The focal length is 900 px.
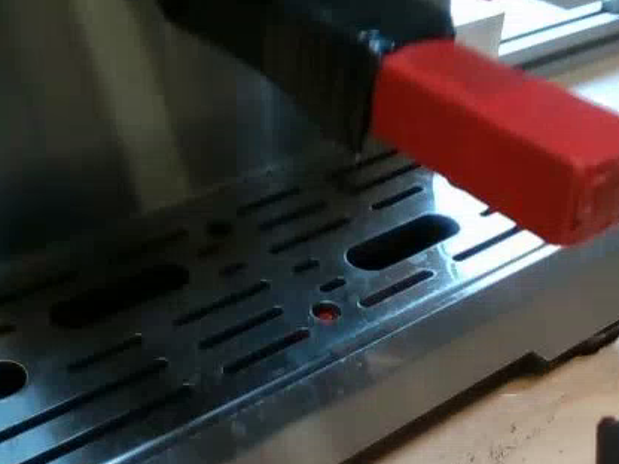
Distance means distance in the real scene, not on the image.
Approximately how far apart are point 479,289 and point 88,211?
153mm

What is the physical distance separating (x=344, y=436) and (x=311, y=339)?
0.035m

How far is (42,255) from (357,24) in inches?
8.15

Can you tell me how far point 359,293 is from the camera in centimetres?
33.1

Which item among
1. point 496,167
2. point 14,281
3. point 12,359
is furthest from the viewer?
point 14,281

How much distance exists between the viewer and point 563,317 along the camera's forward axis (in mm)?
364

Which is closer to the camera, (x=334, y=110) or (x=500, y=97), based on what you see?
(x=500, y=97)

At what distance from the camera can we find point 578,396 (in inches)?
14.76

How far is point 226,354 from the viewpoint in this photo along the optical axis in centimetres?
30.0

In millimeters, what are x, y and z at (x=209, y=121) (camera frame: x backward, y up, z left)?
(-372, 45, 41)

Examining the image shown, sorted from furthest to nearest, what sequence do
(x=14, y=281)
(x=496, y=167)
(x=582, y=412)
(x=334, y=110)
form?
(x=582, y=412) → (x=14, y=281) → (x=334, y=110) → (x=496, y=167)

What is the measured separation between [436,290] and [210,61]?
126 millimetres

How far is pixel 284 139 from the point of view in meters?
0.405

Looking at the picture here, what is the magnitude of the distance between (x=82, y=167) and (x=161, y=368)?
0.090m

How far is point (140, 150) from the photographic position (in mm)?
356

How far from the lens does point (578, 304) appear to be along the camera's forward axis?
0.369m

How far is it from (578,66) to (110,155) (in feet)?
1.408

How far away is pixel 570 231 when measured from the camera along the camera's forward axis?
14.5 centimetres

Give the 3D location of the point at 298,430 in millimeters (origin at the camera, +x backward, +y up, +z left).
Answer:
(-285, -63, 3)

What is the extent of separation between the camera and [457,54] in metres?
0.168

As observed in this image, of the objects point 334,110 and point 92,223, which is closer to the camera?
point 334,110

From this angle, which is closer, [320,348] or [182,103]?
[320,348]

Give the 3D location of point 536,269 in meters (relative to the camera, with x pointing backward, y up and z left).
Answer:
(-0.353, -0.015, -0.087)
